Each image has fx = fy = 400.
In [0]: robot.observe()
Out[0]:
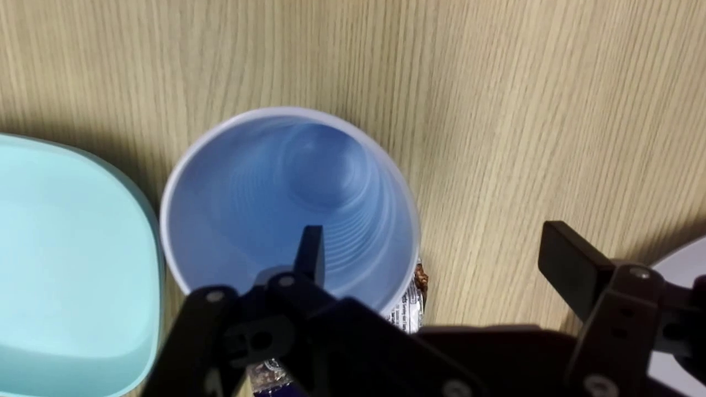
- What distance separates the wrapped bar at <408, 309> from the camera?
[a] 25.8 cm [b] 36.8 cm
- a
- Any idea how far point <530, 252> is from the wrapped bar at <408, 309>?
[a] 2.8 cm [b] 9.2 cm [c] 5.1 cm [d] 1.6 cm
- b
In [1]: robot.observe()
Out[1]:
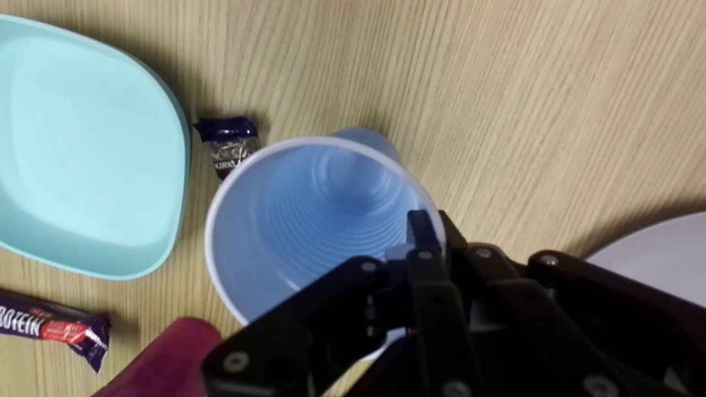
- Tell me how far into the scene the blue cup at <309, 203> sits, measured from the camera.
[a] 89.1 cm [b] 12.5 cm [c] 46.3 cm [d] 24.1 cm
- d
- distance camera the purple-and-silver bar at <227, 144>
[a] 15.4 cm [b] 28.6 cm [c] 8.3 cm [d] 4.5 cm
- b
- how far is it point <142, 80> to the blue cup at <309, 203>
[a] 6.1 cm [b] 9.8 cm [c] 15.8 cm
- c
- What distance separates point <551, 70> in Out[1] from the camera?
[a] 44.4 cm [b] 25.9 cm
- b
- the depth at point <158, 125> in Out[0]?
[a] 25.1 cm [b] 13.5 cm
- a
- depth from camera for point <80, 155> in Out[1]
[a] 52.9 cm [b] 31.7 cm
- b
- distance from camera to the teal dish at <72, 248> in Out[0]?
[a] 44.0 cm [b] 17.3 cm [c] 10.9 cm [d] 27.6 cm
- d
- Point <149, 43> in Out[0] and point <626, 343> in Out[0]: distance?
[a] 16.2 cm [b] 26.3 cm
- b
